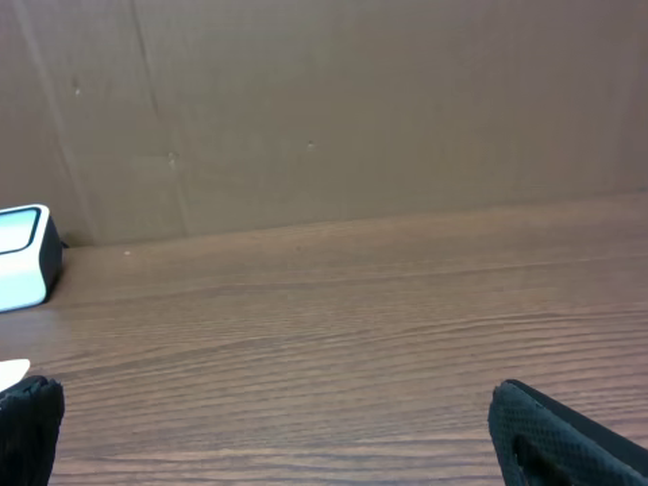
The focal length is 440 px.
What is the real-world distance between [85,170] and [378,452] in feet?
1.744

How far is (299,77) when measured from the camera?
55.8 centimetres

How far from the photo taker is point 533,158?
63.1 centimetres

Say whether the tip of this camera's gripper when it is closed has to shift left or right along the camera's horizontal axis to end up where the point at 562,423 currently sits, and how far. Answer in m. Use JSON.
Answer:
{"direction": "right", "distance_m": 0.048}

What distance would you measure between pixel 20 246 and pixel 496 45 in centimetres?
62.8

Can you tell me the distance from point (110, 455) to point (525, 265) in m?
0.438

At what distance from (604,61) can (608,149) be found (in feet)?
0.389

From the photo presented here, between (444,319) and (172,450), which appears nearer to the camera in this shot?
(172,450)

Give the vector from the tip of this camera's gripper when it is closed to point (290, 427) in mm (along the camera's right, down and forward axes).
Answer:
(-15, 98, 221)

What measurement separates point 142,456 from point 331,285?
0.831ft

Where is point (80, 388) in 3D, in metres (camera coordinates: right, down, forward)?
(-0.211, 0.126, 0.360)

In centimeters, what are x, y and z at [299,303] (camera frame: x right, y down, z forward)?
(-2.7, 6.3, 45.8)

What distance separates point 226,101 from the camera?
56.2 cm

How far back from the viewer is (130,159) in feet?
1.919

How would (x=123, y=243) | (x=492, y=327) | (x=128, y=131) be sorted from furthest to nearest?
(x=123, y=243)
(x=128, y=131)
(x=492, y=327)

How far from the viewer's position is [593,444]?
6.9 cm

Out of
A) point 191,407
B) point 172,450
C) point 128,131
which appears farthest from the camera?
point 128,131

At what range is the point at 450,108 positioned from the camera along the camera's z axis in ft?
1.942

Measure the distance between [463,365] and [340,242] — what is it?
0.255 m

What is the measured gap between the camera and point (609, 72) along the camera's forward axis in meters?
0.591

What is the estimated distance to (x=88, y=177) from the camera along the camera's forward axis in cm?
59.2

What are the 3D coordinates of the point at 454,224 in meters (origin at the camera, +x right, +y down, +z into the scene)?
(0.172, -0.024, 0.601)

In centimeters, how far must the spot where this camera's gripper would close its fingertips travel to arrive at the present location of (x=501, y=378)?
29.8

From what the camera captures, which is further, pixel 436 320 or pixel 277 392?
pixel 436 320

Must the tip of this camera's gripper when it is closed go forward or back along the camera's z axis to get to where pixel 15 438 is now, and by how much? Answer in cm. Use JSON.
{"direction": "back", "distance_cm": 1.9}

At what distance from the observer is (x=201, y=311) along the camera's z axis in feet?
1.496
